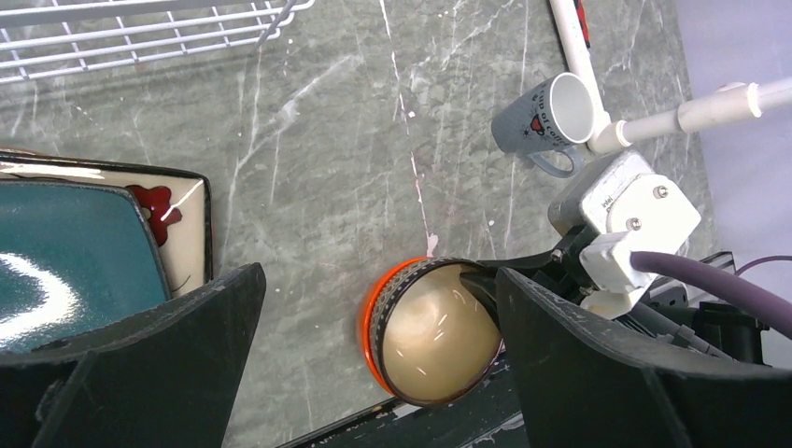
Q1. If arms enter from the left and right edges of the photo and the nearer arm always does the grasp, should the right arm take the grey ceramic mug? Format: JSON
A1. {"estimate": "yes"}

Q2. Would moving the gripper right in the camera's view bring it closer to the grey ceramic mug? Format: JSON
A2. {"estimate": "yes"}

